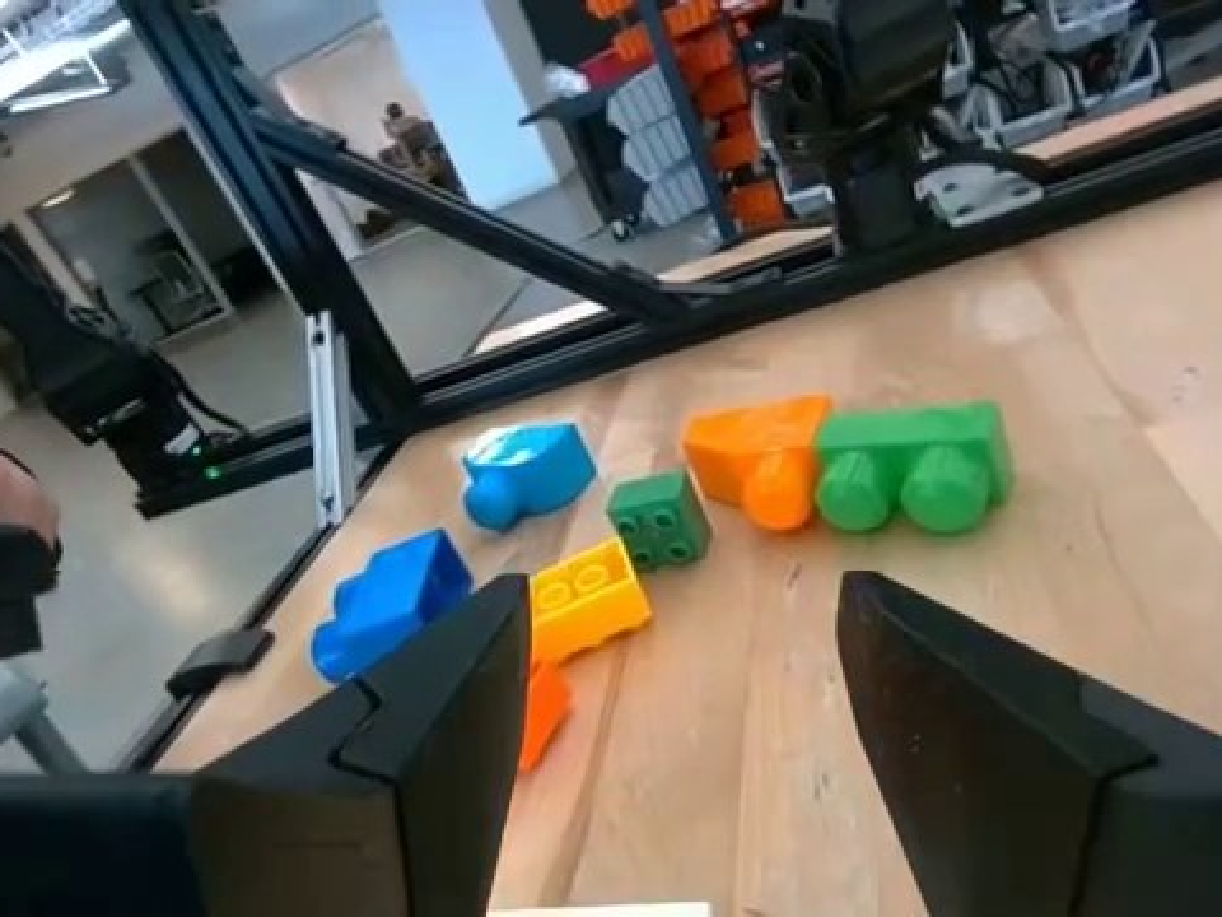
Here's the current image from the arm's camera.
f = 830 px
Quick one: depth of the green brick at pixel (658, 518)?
32.2 cm
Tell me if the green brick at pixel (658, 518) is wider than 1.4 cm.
yep
